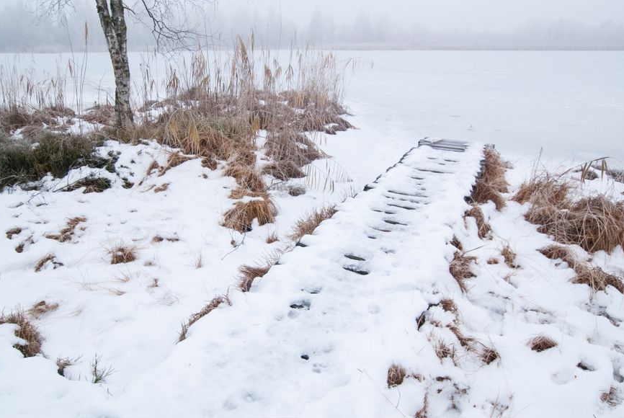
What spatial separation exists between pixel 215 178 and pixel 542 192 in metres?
3.59

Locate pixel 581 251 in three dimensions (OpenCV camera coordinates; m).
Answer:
(2.33, 0.37, 3.39)

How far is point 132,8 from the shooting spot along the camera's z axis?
5.25 m

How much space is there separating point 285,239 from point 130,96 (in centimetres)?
426

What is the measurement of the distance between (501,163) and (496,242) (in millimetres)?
2586

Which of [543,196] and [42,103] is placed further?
[42,103]

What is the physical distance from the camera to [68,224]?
342 cm

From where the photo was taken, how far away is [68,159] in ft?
14.1

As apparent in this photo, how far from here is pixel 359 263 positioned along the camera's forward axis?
2.69m

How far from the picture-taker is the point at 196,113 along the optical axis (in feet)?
17.5

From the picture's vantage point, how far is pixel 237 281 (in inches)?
114

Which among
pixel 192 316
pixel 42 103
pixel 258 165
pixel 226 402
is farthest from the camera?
pixel 42 103

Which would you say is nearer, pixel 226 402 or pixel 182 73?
pixel 226 402

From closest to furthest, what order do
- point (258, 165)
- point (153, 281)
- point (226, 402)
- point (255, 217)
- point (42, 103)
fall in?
1. point (226, 402)
2. point (153, 281)
3. point (255, 217)
4. point (258, 165)
5. point (42, 103)

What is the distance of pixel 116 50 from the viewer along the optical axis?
4.84 metres

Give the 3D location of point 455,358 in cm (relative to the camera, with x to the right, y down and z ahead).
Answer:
(77, 81, 207)

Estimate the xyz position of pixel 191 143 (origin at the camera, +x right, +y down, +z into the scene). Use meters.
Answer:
(-1.54, -0.84, 4.83)

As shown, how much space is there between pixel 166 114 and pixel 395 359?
15.7 ft

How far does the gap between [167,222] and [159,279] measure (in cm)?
96

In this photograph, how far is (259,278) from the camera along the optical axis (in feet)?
8.24

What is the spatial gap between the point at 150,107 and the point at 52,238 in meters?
3.55

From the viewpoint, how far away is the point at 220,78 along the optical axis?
17.9 ft

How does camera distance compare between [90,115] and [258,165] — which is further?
[90,115]
